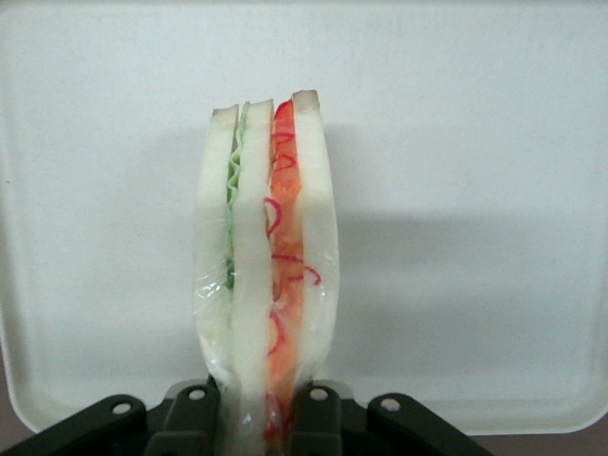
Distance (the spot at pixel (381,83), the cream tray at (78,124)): 17 centimeters.
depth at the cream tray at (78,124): 23 centimeters.
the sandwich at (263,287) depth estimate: 13 centimeters.
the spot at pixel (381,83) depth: 23 centimeters.
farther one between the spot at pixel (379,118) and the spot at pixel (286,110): The spot at pixel (379,118).
